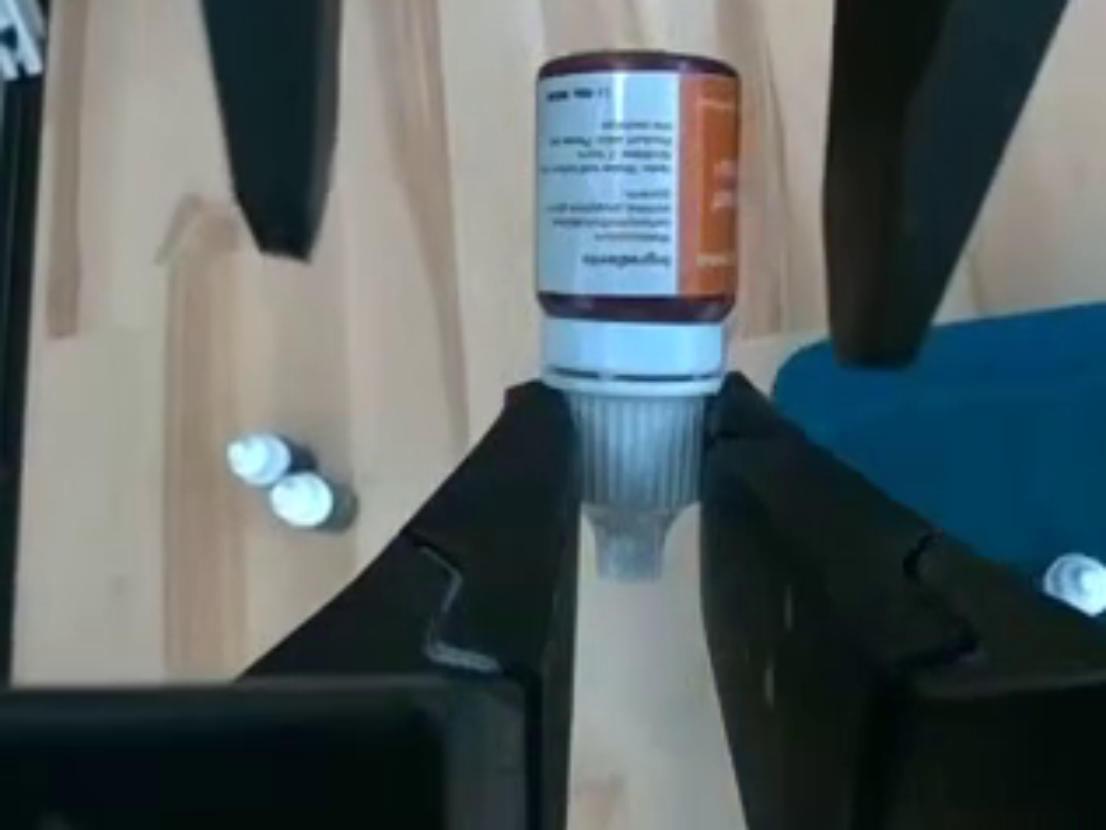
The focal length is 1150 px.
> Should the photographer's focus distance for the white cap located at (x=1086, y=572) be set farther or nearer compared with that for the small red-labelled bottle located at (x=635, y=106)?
farther
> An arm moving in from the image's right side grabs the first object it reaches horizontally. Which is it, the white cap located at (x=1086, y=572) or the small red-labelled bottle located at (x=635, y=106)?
the white cap
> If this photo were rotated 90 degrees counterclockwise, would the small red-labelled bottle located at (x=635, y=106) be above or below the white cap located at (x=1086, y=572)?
below
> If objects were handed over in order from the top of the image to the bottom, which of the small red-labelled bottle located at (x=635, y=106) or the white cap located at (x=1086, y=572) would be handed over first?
the small red-labelled bottle
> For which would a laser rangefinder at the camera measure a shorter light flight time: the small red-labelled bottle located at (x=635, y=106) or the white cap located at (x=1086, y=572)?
the small red-labelled bottle
